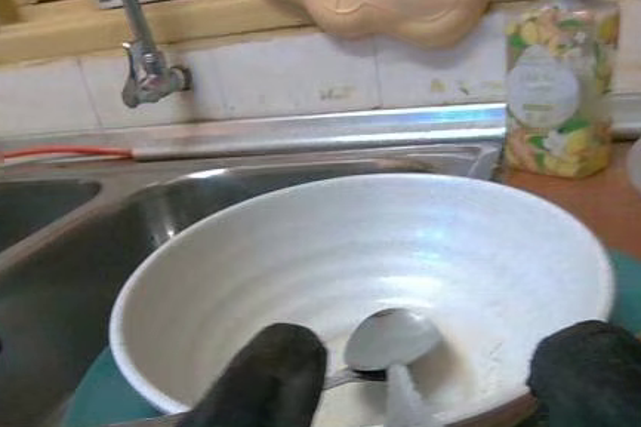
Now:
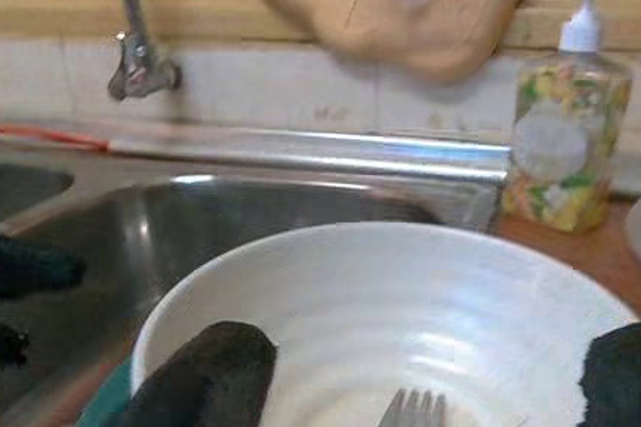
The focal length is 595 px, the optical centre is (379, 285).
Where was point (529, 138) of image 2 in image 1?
[521, 88]
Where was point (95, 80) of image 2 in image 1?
[114, 94]
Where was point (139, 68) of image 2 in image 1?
[150, 75]
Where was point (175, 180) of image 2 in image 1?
[193, 176]
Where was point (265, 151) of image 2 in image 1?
[276, 139]
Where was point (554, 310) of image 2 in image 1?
[520, 236]
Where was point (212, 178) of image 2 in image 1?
[227, 170]
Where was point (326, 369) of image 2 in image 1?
[315, 319]
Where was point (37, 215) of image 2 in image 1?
[69, 223]
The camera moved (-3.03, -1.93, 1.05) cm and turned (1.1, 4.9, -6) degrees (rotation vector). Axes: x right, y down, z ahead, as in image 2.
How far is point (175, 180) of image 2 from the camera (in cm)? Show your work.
Same point in image 1: (193, 176)
Lens distortion: small
With the camera's turn undone = (193, 176) rotated by (-1.1, -4.9, 6) degrees = (149, 163)
Parallax in x = 149 − 175 = -26 px
Pixels from centre = 149 − 379 = -230 px
Depth = (focal length × move right − pixels from centre × move ahead) ÷ parallax = (595 × (-3.03) − (-230) × 1.05) ÷ (-26) = (-1802.85 − (-241.5)) ÷ (-26) = -1561.35 ÷ (-26) = 60.1 cm
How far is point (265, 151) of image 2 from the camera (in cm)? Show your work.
Same point in image 1: (276, 139)
Lens distortion: small
With the camera's turn undone = (276, 139) rotated by (-1.1, -4.9, 6) degrees = (239, 136)
Parallax in x = 239 − 265 = -26 px
Pixels from centre = 239 − 379 = -140 px
Depth = (focal length × move right − pixels from centre × move ahead) ÷ parallax = (595 × (-3.03) − (-140) × 1.05) ÷ (-26) = (-1802.85 − (-147)) ÷ (-26) = -1655.85 ÷ (-26) = 63.7 cm
